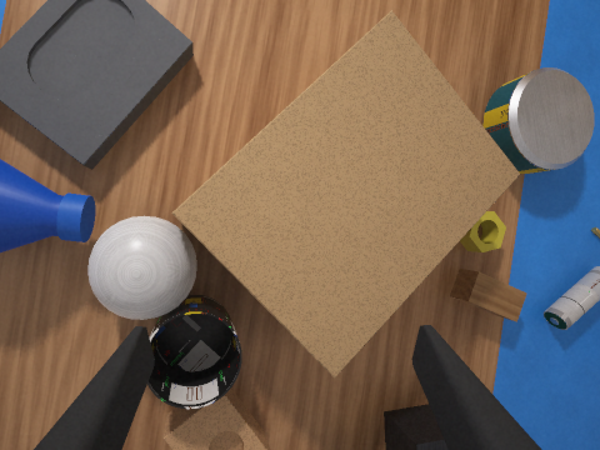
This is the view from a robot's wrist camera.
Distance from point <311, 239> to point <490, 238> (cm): 19.4
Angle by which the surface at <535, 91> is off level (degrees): 0
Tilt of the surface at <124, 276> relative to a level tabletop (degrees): 11
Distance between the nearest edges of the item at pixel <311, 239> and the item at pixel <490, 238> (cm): 2.9
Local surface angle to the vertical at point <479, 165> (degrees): 90
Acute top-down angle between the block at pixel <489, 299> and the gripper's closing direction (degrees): 23
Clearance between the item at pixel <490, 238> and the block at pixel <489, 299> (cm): 1.7
